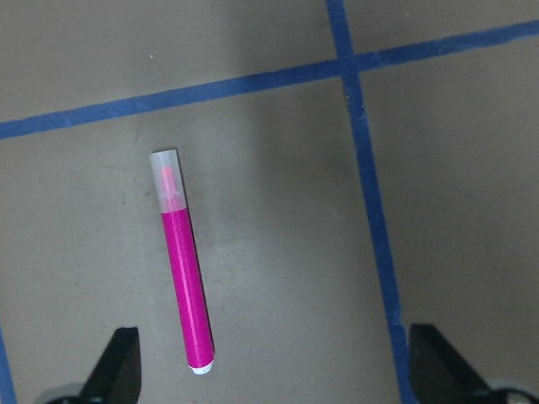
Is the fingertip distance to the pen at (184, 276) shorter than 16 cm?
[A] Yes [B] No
A
